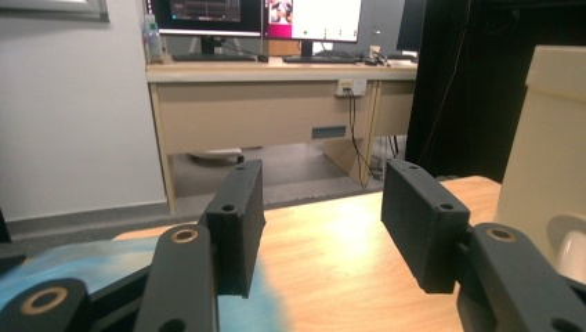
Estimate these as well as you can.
In camera coordinates, the spot at 246,69 has a depth of 4.6 ft.
Of the spot at 387,62 and the spot at 188,285, the camera is closer to the spot at 188,285.
From the lens, the spot at 239,35 is about 5.5 ft away.
Comparing how far the spot at 152,61 and the spot at 289,150 are from the camera, the nearer is the spot at 152,61.
The spot at 387,62 lies at a distance from the spot at 289,150 of about 3.2 ft.
Measured point to point, the spot at 152,61 and the spot at 246,69 are 1.4 ft apart.
Along the camera's viewing axis, the spot at 134,46 is 3.9 ft out.
